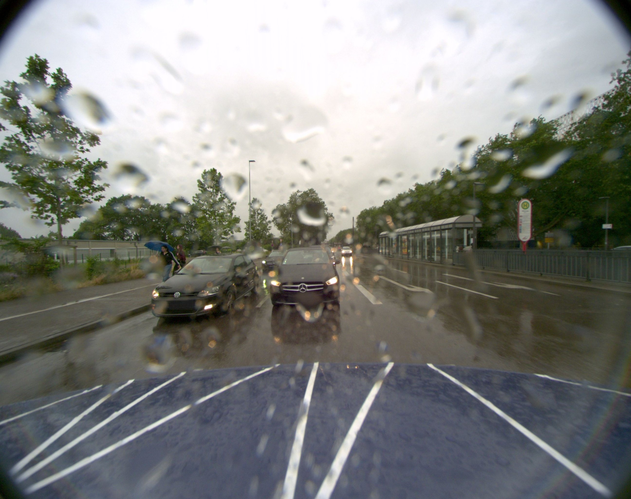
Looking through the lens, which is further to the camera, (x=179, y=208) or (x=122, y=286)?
(x=179, y=208)

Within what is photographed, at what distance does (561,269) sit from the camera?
7.60 m

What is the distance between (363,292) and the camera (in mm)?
7828

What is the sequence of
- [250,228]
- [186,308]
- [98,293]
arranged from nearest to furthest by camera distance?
[186,308]
[98,293]
[250,228]

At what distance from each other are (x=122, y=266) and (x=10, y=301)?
22.2 feet

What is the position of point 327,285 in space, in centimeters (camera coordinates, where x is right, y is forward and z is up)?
(26, 531, -80)

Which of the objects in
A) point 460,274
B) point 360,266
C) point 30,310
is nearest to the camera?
point 30,310

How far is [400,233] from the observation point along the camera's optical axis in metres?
22.5

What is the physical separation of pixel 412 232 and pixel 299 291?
1722 centimetres

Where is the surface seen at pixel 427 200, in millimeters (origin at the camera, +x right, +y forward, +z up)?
(25918, 52053, 12164)

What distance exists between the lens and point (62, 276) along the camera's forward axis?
859 cm

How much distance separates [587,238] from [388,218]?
136 ft

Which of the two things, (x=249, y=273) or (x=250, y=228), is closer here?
(x=249, y=273)

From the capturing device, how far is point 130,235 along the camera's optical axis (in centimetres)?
6839

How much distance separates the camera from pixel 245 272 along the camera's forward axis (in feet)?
22.6

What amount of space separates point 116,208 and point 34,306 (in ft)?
215

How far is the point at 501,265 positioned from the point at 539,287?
8.97 ft

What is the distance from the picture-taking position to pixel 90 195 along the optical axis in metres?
9.44

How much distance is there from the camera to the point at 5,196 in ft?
25.2

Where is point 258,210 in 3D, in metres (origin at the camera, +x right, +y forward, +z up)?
(-8.48, 32.40, 6.12)

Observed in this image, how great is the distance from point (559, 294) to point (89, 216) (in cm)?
1758

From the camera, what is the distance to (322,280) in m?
5.26
